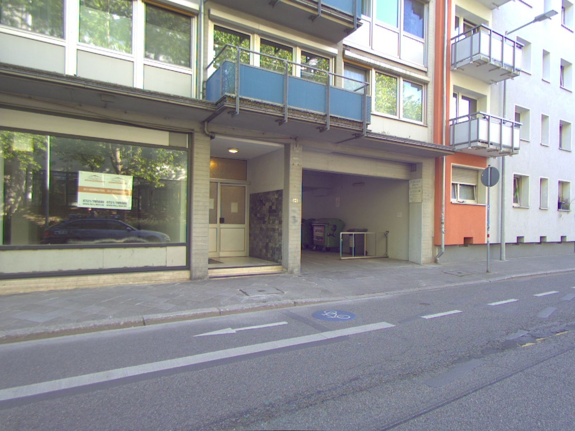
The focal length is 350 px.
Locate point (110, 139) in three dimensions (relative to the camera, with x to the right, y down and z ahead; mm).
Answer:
(-3695, -1523, 7396)

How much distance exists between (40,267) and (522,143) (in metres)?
17.3

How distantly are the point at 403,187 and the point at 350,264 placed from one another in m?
3.96

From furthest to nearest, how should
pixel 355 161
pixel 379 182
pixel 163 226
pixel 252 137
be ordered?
1. pixel 379 182
2. pixel 355 161
3. pixel 163 226
4. pixel 252 137

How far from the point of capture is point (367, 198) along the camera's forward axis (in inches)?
572

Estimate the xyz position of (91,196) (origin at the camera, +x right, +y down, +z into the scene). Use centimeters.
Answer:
(-402, -38, 728)

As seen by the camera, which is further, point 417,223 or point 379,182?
point 379,182

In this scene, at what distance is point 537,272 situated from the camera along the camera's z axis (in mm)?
11258

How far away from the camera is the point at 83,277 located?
282 inches

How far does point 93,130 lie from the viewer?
23.7 ft

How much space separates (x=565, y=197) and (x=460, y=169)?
25.6ft

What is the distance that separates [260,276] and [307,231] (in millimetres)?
8234

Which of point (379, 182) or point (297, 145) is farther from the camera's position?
point (379, 182)

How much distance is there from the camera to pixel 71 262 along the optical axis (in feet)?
23.2

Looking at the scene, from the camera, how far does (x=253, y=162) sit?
1127 centimetres

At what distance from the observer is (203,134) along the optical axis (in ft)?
27.1

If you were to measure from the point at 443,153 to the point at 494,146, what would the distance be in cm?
166

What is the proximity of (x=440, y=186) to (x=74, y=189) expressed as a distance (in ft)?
35.5

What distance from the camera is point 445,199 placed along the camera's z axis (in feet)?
41.0

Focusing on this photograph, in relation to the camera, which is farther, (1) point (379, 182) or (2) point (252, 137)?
(1) point (379, 182)

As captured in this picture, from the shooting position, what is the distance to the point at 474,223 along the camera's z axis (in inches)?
528

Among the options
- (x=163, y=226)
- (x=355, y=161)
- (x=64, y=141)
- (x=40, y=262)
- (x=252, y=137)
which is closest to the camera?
(x=40, y=262)

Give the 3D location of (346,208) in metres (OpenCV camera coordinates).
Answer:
(2.62, -0.28, 15.68)
